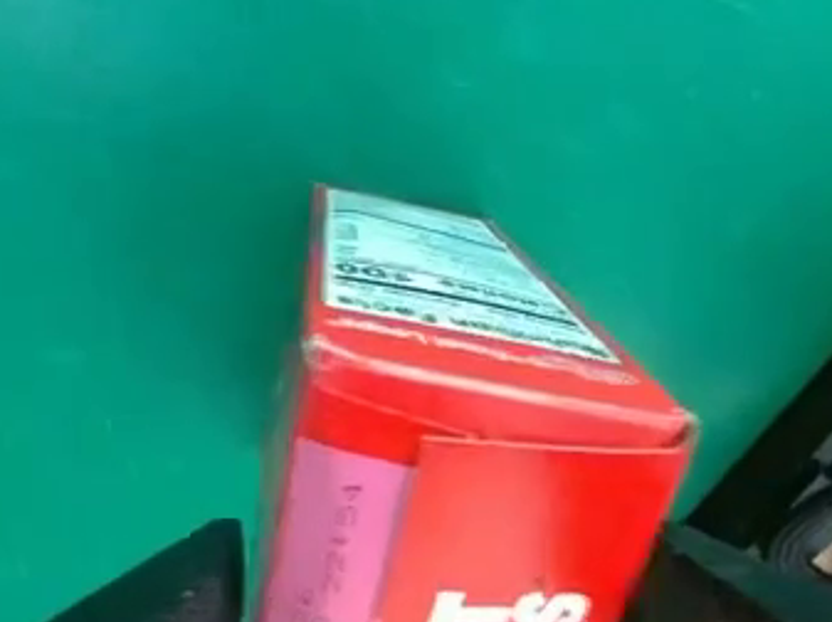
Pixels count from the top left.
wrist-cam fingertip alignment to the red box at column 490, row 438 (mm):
right 0, then up 26
